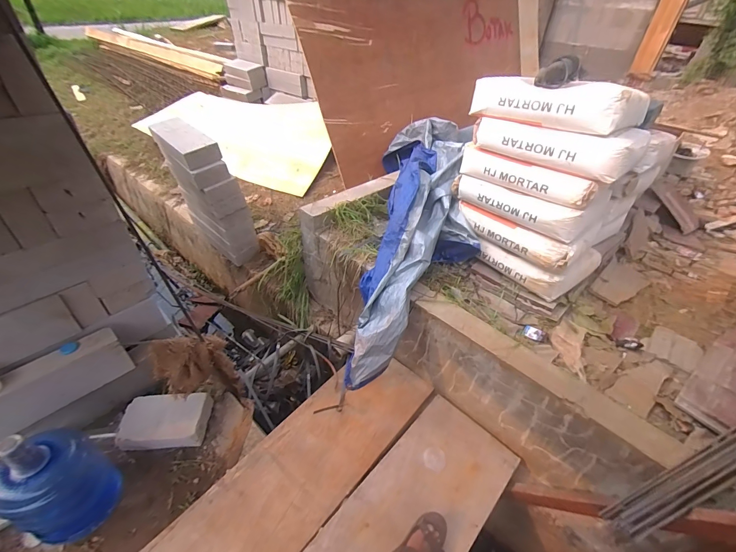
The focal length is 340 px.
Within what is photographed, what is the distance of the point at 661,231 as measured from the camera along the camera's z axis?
1837mm

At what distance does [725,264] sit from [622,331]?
82.6 cm

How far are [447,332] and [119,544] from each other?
1.311 m

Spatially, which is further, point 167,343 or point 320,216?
point 320,216

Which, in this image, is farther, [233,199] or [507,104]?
[233,199]

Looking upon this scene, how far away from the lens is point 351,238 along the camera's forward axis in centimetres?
168.0

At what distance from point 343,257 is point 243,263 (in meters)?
0.934

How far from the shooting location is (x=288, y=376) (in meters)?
1.965

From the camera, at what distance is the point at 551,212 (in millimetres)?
1250

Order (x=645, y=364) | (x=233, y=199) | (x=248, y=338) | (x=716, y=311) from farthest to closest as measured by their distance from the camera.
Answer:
(x=248, y=338) → (x=233, y=199) → (x=716, y=311) → (x=645, y=364)

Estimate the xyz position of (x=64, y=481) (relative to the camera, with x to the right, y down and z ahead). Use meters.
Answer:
(-0.830, 0.561, 0.926)

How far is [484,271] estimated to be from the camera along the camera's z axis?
159.7 centimetres

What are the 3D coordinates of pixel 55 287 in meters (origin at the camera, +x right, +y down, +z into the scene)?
(-1.069, 0.042, 1.160)

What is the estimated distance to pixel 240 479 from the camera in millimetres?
1236

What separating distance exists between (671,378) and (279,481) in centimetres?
144.2

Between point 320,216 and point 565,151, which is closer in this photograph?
point 565,151

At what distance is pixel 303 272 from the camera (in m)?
2.020

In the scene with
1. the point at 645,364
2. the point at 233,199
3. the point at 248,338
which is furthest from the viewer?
the point at 248,338

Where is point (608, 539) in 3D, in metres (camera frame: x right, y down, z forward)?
(0.825, 0.906, 1.162)

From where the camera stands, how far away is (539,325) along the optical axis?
4.539 feet

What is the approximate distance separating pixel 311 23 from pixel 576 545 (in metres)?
2.575

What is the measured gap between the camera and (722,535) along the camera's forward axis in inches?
36.02

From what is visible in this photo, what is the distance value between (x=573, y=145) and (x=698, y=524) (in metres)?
1.170
